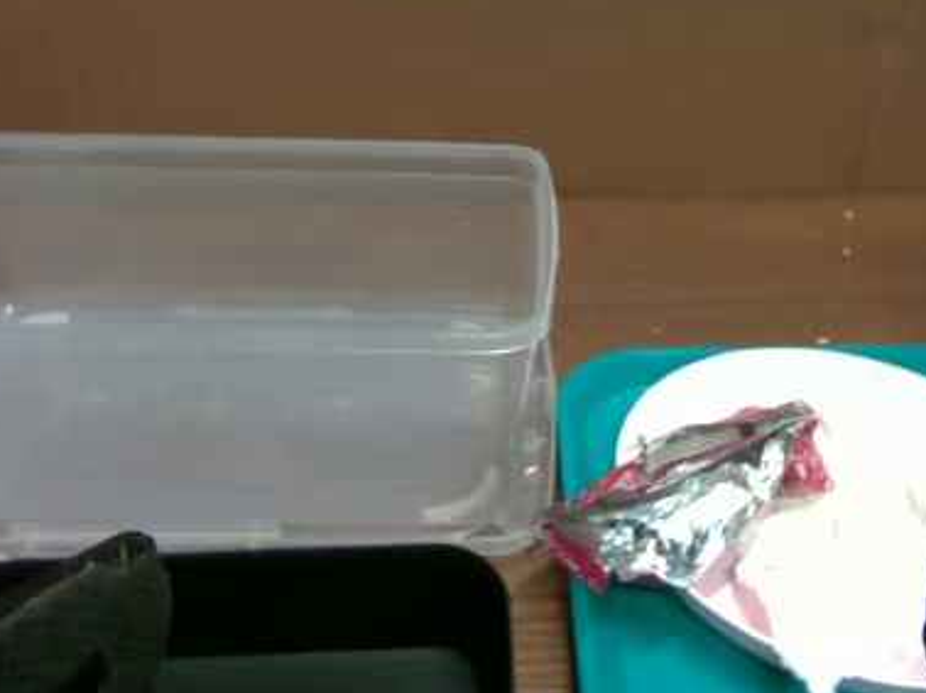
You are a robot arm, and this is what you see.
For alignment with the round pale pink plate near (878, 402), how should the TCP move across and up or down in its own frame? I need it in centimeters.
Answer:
right: 15.5 centimetres / down: 13.9 centimetres
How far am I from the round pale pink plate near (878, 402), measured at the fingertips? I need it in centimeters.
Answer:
32.2 centimetres
